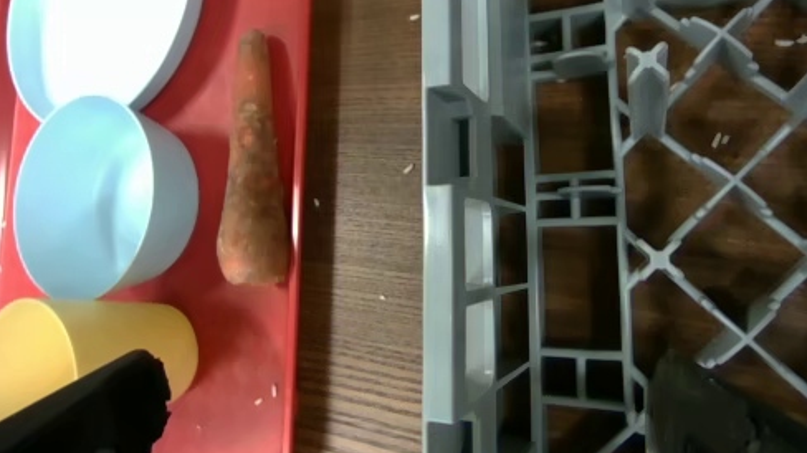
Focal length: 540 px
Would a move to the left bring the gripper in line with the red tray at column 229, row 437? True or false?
True
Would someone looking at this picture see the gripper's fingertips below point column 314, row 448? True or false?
False
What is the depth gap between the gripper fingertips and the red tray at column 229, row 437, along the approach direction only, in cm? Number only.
13.7
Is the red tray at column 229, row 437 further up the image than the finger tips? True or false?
False
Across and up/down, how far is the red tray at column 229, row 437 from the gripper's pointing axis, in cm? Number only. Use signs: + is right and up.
[-9.8, -17.9]
